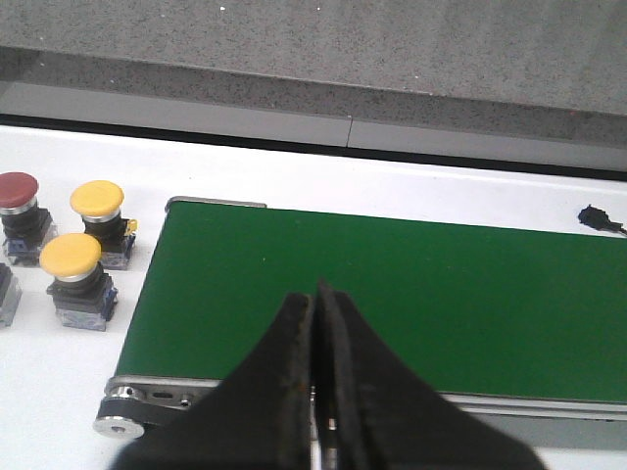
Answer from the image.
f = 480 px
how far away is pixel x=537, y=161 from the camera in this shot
58.5 centimeters.
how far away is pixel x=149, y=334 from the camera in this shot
30.3 centimeters.
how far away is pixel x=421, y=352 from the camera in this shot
31.7 centimeters.
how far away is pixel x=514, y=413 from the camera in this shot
31.2 centimeters.
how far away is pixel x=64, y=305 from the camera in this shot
35.5 centimeters.
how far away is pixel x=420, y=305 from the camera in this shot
34.4 centimeters.
